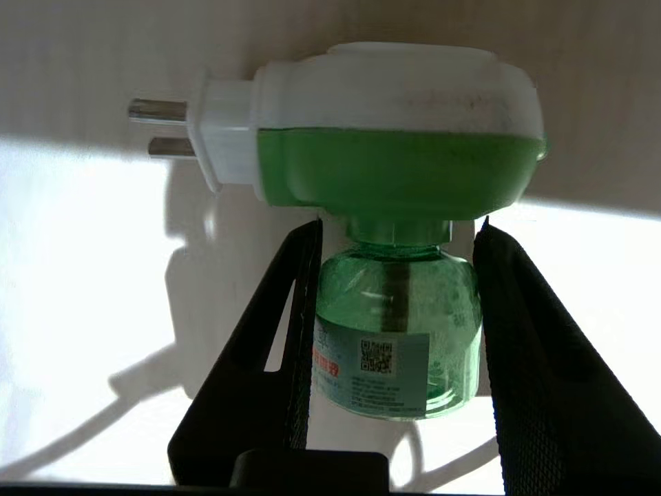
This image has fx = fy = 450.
Prompt: From where the camera stands, is the surface at 41,90 or the surface at 295,142 closer? Reply in plain English.
Response: The surface at 41,90 and the surface at 295,142 differ in depth, and the closer of them is the surface at 295,142.

Prompt: Is the distance from the camera to the surface at 405,202 greater than the distance to the surface at 546,186? (Y/N)
Response: N.

Prompt: Which one is less deep in the scene, the surface at 327,182 or the surface at 140,262? Reply in plain English.
Response: Looking at the surface at 327,182 and the surface at 140,262, what sits nearer the lens is the surface at 327,182.

Prompt: Compute the depth of the surface at 624,136 in camera coordinates. Reply in plain English.
Response: In this image, the depth of the surface at 624,136 is roughly 139 millimetres.

